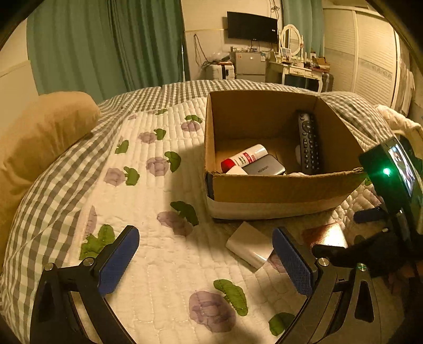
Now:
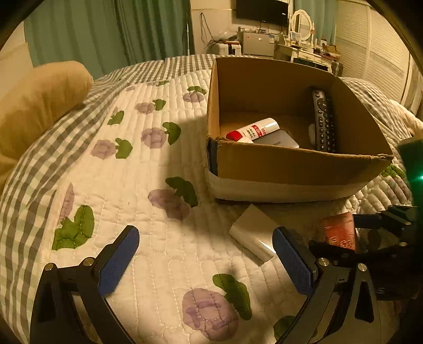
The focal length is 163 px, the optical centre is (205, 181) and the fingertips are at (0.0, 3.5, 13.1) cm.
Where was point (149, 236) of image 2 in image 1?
[160, 249]
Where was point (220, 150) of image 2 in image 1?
[215, 181]
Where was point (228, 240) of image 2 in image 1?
[225, 252]
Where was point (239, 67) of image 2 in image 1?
[231, 100]
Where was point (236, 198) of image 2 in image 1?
[231, 217]
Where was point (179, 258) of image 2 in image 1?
[185, 266]
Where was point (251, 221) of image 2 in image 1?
[244, 236]
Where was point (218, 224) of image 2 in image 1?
[216, 239]
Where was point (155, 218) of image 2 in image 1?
[164, 235]
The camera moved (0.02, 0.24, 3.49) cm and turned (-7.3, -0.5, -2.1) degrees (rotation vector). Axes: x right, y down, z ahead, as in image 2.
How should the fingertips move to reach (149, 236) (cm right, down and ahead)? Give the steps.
Same point in image 1: (160, 249)
Lens distortion: small
Corrected for the turn = (160, 249) rotated by (7.3, 0.5, 2.1) degrees = (161, 224)
Parallax in x = 161 - 149 = 12 px
Pixels from centre = 161 - 205 = -44 px
Depth = (focal length * move right - pixels from centre * move ahead) / parallax = (163 * 0.02 - (-44) * 3.49) / 12 = (3.26 - (-153.56)) / 12 = 156.82 / 12 = 13.1 cm
Right of the camera: about -4.9 cm
Down from the camera: about 4.8 cm
Offset = (right, down, depth) - fingertips = (-4.9, 4.8, 13.1) - (0.0, 3.5, 13.1) = (-4.9, 1.3, 0.0) cm
Between the fingers? maybe
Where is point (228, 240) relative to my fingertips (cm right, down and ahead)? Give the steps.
Same point in image 1: (225, 252)
Lens distortion: too large to triangulate
Depth by eye: about 15.9 cm
Right of the camera: about 2.4 cm
Down from the camera: about 6.1 cm
Offset = (right, down, depth) - fingertips = (2.4, 6.1, 15.9) - (0.0, 3.5, 13.1) = (2.4, 2.6, 2.8) cm
Between the fingers? no
